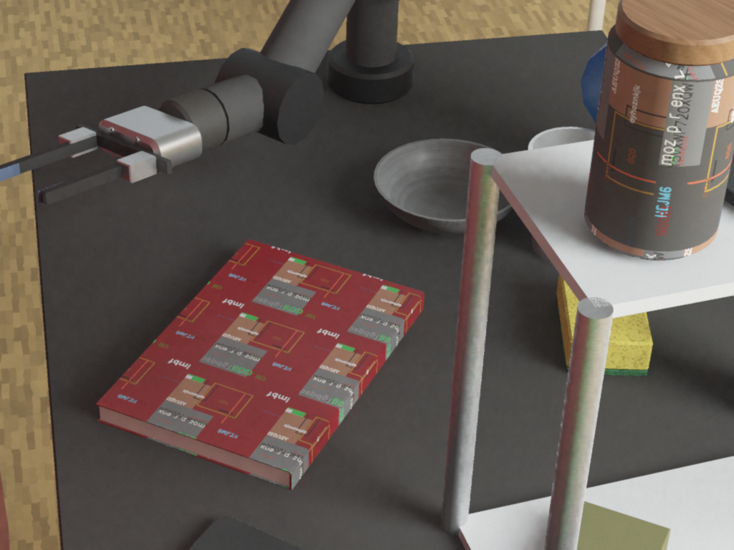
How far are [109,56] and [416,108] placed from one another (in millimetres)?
1560

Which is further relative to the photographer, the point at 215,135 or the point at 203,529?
the point at 215,135

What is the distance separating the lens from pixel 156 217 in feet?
4.787

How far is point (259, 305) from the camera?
1.328 m

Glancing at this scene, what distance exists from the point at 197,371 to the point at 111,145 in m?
0.219

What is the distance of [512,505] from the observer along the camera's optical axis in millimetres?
1161

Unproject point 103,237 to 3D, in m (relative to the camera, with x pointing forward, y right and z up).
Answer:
(1.431, -0.237, 0.034)

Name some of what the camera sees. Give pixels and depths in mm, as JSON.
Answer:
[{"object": "bowl", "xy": [431, 184], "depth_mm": 1506}, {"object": "book", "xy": [263, 362], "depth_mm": 1268}]

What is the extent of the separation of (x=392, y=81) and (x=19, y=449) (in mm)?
868

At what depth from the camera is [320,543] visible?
1.137 m

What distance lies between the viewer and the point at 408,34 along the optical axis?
3178 millimetres

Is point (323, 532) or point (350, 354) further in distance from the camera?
point (350, 354)

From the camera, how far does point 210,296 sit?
1336 mm

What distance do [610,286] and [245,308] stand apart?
51.7 centimetres

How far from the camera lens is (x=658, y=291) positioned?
2.824ft

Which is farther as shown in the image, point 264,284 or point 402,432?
point 264,284

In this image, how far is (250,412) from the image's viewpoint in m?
1.221

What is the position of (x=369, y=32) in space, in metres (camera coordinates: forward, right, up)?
(1.602, 0.003, 0.244)
